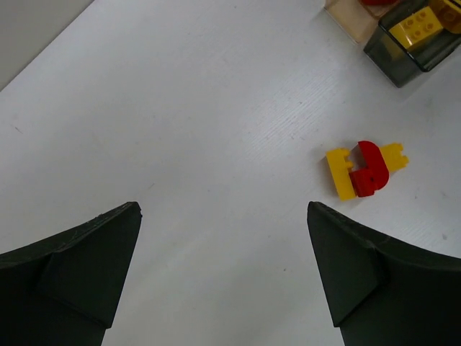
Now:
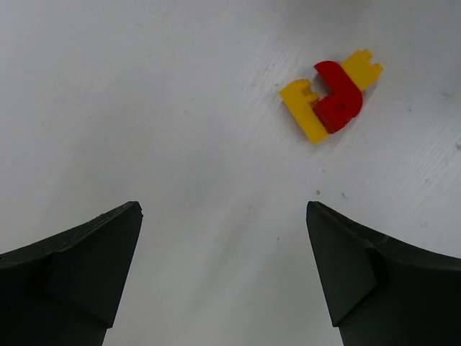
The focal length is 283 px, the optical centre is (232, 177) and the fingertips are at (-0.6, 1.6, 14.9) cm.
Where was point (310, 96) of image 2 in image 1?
[349, 163]
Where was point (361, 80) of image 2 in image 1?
[391, 164]
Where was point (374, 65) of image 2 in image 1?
[403, 157]
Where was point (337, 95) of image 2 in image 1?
[370, 170]
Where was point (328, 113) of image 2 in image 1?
[362, 181]
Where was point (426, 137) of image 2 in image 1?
[423, 222]
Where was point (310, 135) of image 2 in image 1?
[340, 192]
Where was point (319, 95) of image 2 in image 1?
[354, 164]
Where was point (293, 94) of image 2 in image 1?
[337, 157]
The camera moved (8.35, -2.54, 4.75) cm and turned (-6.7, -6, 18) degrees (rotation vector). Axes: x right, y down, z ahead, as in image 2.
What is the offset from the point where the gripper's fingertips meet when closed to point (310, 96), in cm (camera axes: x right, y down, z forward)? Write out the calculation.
Same point in image 1: (349, 163)
Lens distortion: small
With the camera's turn undone = (349, 163) rotated by (6.7, 6, -18) degrees = (371, 85)
Parallax in x = 371 − 310 = 61 px
Pixels from centre = 371 − 232 = 139 px
Depth = (focal length × move right − pixels from centre × move ahead) ÷ parallax = (283 × 8.35 − 139 × 4.75) ÷ 61 = (2363.05 − 660.25) ÷ 61 = 1702.8 ÷ 61 = 27.9 cm
Right of the camera = (x − centre x) × depth ÷ focal length = (310 − 232) × 27.9 ÷ 283 = 7.7 cm
Down from the camera = (y − centre y) × depth ÷ focal length = (96 − 177) × 27.9 ÷ 283 = -8.0 cm
Offset = (right, down, depth) − fingertips = (7.7, -8.0, 27.9) − (-0.6, 1.6, 14.9) = (8.3, -9.6, 13.0) cm
Between the fingers? no
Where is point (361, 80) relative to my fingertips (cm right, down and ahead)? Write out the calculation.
Same point in image 1: (391, 164)
Lens distortion: small
With the camera's turn undone = (391, 164) rotated by (6.7, 6, -18) degrees = (418, 71)
Parallax in x = 418 − 361 = 57 px
Pixels from centre = 418 − 232 = 186 px
Depth = (focal length × move right − pixels from centre × move ahead) ÷ parallax = (283 × 8.35 − 186 × 4.75) ÷ 57 = (2363.05 − 883.5) ÷ 57 = 1479.55 ÷ 57 = 26.0 cm
Right of the camera ≈ 12.0 cm
Down from the camera ≈ -9.0 cm
Offset = (right, down, depth) − fingertips = (12.0, -9.0, 26.0) − (-0.6, 1.6, 14.9) = (12.6, -10.6, 11.1) cm
Between the fingers? no
